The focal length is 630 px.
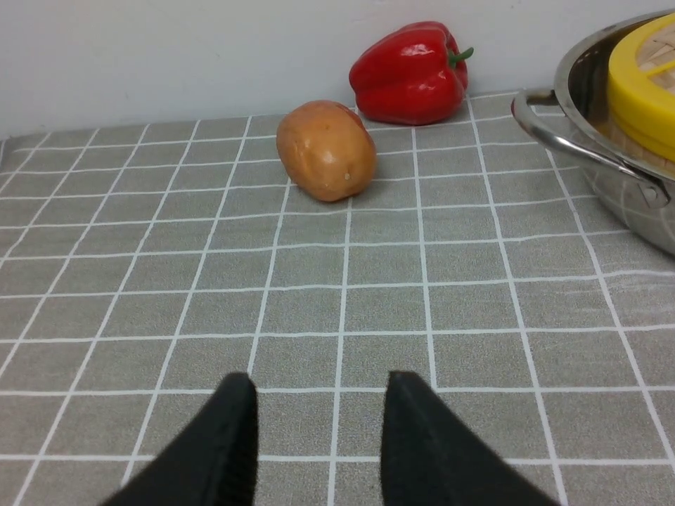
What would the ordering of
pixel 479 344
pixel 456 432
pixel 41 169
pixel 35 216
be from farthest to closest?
pixel 41 169 → pixel 35 216 → pixel 479 344 → pixel 456 432

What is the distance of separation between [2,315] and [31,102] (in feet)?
0.915

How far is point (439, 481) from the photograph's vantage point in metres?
0.080

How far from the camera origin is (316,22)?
53.1cm

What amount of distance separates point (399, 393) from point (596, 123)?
37.3 cm

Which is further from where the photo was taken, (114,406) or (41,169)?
(41,169)

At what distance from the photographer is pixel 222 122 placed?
57.4 cm

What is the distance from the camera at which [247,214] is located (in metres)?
0.448

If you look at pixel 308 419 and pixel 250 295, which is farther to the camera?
pixel 250 295

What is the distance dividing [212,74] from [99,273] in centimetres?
23.4

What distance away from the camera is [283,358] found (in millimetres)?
331

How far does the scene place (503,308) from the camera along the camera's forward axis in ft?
1.132

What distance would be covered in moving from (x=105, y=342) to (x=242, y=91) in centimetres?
29.7

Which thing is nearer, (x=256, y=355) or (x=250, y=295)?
(x=256, y=355)

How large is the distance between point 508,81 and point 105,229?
0.357 metres

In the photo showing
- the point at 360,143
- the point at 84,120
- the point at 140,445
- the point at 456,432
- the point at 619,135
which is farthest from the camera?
the point at 84,120

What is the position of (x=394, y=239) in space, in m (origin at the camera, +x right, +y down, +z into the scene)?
(0.036, -0.009, 0.406)

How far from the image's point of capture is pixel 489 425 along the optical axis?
0.287m

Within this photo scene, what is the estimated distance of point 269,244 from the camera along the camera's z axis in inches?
16.37

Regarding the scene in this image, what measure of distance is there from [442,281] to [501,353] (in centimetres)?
6.3

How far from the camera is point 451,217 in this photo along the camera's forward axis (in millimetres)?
419

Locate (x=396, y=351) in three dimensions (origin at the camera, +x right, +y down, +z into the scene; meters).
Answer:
(0.030, 0.051, 0.328)

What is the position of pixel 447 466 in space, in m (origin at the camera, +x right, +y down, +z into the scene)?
(0.014, 0.028, 0.083)
